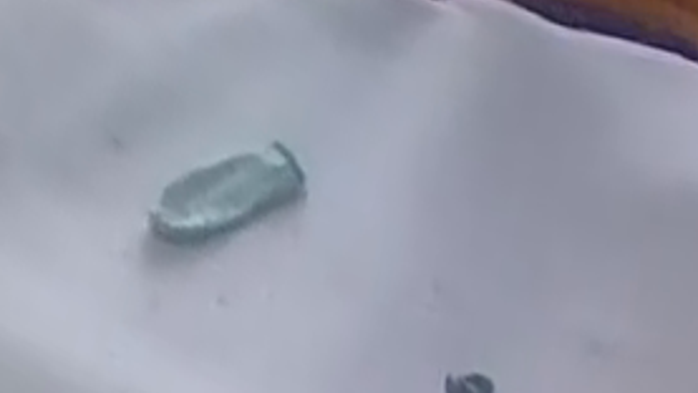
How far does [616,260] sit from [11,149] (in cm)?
22.0

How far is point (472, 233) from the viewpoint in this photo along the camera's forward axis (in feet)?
1.683

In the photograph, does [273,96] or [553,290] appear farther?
[273,96]

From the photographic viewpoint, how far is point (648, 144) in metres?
0.541

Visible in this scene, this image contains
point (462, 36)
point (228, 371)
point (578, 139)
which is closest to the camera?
point (228, 371)

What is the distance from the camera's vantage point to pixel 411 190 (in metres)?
0.533

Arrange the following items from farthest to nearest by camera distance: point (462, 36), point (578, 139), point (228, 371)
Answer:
point (462, 36), point (578, 139), point (228, 371)

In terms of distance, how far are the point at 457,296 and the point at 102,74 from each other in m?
0.177

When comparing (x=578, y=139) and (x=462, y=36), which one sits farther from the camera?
(x=462, y=36)

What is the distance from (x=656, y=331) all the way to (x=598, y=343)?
0.064 ft

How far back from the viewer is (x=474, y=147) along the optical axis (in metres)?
0.551

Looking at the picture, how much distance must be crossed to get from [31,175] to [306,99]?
112 mm

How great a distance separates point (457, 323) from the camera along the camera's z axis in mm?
484

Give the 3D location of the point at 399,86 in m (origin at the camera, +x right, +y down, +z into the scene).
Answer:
(0.020, -0.043, 0.589)

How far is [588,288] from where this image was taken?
19.20 inches

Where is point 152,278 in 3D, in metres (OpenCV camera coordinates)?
(-0.066, 0.028, 0.501)

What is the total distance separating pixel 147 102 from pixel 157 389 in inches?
5.93

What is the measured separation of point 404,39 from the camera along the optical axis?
2.031 ft

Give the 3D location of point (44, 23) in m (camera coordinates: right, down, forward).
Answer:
(-0.122, -0.069, 0.599)

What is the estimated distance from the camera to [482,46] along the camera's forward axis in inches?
23.70

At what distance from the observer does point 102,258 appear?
50.5 cm

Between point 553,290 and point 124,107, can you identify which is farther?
point 124,107

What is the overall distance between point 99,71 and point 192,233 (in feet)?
0.318
